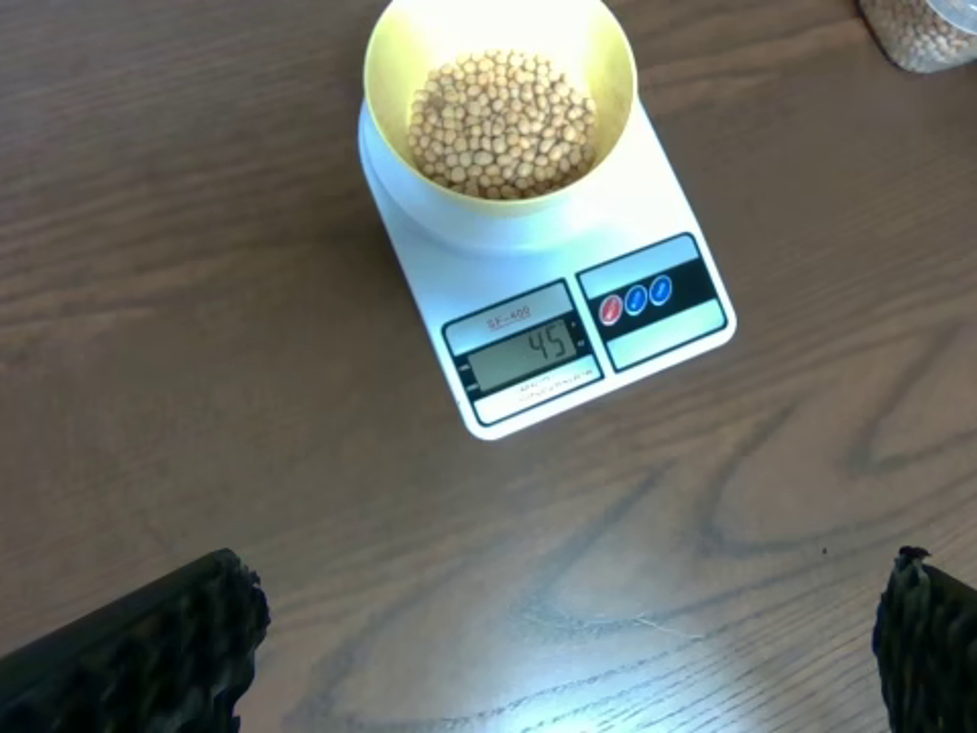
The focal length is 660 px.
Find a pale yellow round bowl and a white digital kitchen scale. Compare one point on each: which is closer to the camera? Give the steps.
Pale yellow round bowl: at (387, 74), depth ≈ 29.3 cm
White digital kitchen scale: at (678, 351), depth ≈ 34.2 cm
Compare the depths: 29.3 < 34.2
Closer: pale yellow round bowl
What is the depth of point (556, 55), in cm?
33.1
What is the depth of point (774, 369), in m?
0.363
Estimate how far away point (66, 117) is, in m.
0.346
